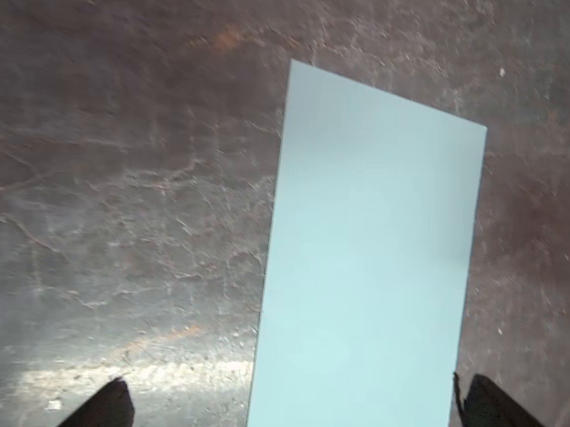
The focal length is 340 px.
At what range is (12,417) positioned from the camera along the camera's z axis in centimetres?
18.2

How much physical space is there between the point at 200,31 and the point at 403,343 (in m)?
0.275

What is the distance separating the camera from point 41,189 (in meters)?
0.176

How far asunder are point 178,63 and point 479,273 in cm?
32.0

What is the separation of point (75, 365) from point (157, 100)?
0.469 feet

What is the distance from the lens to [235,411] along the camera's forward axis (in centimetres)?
23.5

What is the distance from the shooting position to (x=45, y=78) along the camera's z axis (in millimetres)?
172

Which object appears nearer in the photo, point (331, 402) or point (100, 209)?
point (100, 209)

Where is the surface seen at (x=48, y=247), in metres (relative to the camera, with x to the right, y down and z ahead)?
(-0.121, 0.016, 0.180)

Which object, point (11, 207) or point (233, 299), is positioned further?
point (233, 299)

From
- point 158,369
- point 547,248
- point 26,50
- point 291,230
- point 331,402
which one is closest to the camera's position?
point 26,50

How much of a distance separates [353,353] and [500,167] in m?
0.226

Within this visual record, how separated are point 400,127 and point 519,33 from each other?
183 mm

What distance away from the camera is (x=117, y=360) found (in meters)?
0.200

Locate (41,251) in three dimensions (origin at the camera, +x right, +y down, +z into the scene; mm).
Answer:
(-123, 18, 179)

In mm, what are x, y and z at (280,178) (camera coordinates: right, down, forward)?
(-3, -23, 232)

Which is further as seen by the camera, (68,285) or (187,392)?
(187,392)

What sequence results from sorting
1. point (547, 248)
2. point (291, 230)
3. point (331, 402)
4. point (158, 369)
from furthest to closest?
point (547, 248) > point (331, 402) > point (291, 230) > point (158, 369)

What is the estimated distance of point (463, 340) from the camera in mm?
333

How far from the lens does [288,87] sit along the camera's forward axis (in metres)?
0.228

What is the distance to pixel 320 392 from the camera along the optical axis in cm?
26.4

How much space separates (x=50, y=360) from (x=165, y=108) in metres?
0.140

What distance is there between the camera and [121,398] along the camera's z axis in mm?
94
